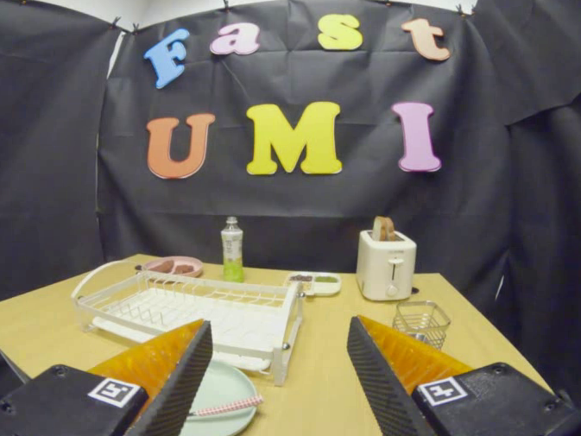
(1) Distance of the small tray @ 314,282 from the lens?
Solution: 775 millimeters
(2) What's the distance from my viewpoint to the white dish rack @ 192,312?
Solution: 536 millimeters
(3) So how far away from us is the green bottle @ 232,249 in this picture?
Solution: 772 millimeters
